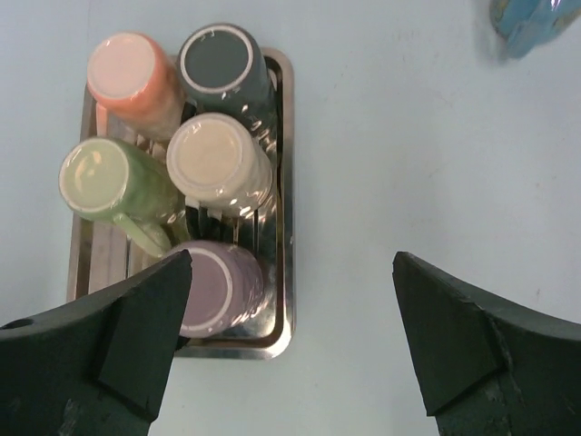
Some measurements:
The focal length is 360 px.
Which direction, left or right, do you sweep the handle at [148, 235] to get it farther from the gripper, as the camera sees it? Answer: Left
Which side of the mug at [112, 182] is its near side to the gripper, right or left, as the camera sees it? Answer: Right
